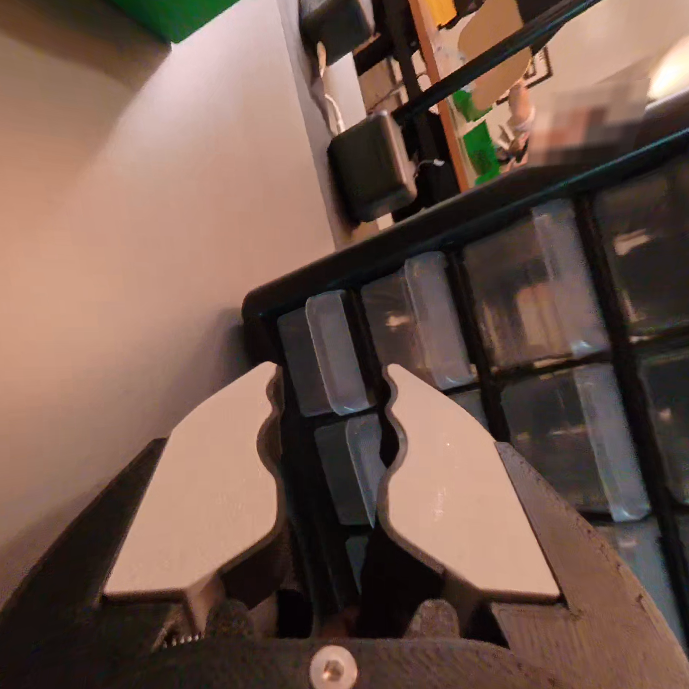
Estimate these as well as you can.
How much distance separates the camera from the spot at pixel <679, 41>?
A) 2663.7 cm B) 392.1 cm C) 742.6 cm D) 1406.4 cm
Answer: B
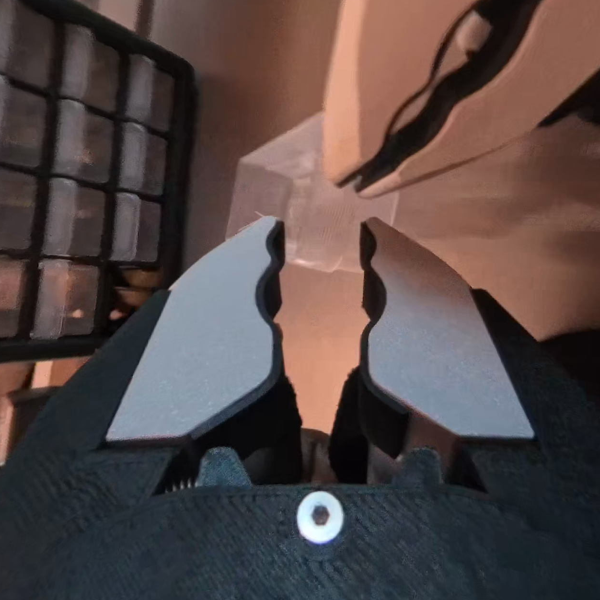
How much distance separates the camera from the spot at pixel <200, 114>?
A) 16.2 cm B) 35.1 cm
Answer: B
